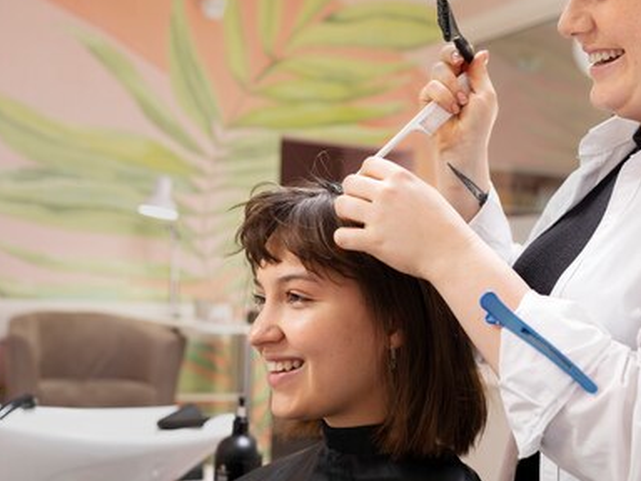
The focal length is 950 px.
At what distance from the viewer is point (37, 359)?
205 inches

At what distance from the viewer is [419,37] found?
671cm

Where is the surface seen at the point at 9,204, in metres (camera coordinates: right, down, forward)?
(-1.77, -0.20, 5.45)

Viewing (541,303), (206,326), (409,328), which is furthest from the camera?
(206,326)

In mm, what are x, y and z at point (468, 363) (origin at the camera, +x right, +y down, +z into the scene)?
(186, 154, 1185)

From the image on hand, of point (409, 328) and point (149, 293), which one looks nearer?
point (409, 328)

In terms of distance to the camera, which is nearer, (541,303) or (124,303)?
(541,303)

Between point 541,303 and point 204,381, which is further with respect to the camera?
point 204,381

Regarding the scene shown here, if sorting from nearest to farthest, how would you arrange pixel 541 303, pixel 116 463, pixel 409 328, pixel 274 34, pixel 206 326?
1. pixel 541 303
2. pixel 409 328
3. pixel 116 463
4. pixel 206 326
5. pixel 274 34

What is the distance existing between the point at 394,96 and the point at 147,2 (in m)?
1.83

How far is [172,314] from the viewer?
5.71m

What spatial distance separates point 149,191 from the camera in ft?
19.1

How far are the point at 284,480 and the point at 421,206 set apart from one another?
1.98ft

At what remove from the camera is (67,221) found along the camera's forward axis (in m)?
5.59

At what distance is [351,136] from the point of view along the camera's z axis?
6457 mm

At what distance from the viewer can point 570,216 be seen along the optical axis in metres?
1.16

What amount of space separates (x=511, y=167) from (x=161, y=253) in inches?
96.7

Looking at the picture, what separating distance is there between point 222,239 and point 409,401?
490 centimetres

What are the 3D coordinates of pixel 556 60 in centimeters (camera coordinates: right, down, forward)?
(157, -119, 629)

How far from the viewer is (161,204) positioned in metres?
5.43

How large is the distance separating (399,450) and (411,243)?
1.29 ft

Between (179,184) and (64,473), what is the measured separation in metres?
4.27

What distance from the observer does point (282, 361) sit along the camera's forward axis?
3.96ft
